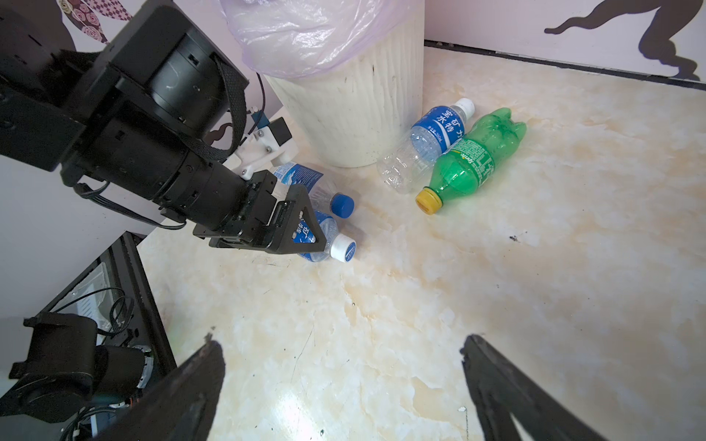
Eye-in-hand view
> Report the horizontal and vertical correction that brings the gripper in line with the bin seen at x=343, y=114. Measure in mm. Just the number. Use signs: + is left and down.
-6, -45
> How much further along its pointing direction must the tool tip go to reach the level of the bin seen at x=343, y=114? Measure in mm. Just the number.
285
